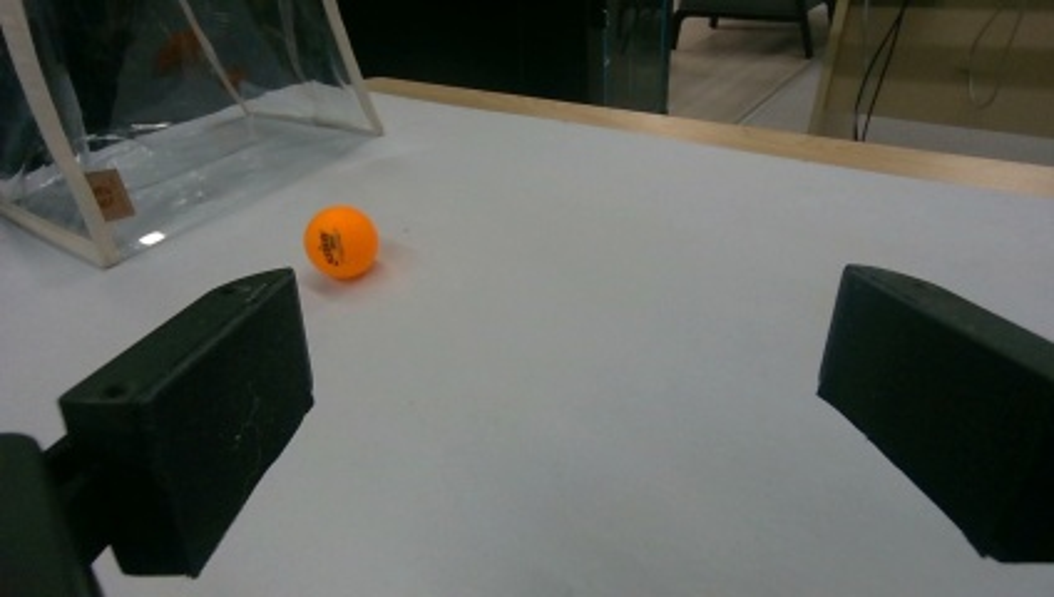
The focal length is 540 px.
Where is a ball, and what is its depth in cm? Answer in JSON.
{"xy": [339, 242], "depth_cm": 28.8}
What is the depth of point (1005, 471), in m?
0.063
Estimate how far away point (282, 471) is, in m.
0.208
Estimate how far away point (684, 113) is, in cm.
236.2
